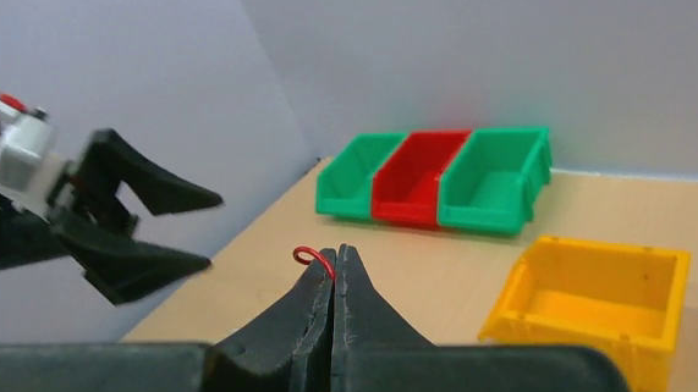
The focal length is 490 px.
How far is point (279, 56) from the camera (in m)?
1.01
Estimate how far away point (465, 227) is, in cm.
67.5
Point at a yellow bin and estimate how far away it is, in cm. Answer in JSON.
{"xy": [610, 298], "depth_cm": 50.9}
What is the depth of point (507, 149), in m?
0.76
